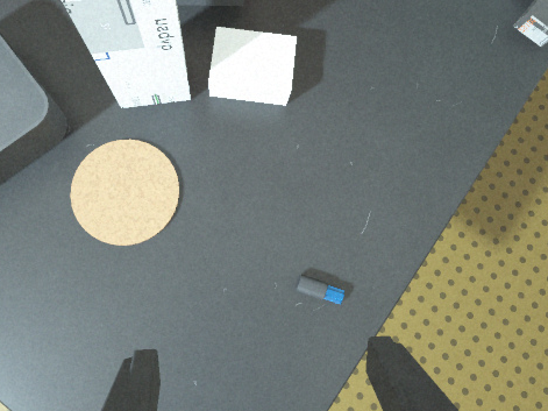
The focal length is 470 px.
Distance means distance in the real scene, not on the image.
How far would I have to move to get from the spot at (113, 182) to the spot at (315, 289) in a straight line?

~7.7 inches

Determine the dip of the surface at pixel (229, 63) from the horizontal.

~0 degrees

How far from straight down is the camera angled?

~11 degrees

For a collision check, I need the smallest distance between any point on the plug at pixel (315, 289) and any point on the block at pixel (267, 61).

~6.1 inches

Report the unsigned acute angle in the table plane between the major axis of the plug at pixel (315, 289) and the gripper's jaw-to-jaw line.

~22 degrees

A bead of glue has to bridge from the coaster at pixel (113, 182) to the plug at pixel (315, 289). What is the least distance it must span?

~4.7 inches

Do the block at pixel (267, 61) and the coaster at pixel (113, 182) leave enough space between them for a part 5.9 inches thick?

Nope

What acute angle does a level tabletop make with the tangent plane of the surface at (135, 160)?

~0 degrees

